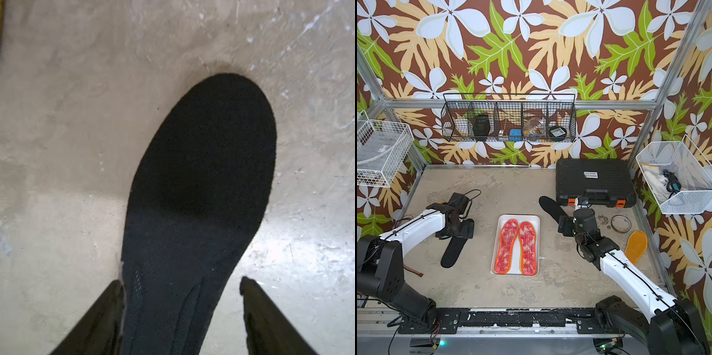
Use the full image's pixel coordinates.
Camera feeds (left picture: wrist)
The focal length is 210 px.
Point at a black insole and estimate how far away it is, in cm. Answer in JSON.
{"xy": [203, 160], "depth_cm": 12.2}
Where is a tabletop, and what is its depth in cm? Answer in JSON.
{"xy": [342, 153], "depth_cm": 11.4}
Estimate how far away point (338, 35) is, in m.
0.103
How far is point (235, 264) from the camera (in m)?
0.134
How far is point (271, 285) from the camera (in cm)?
13.8
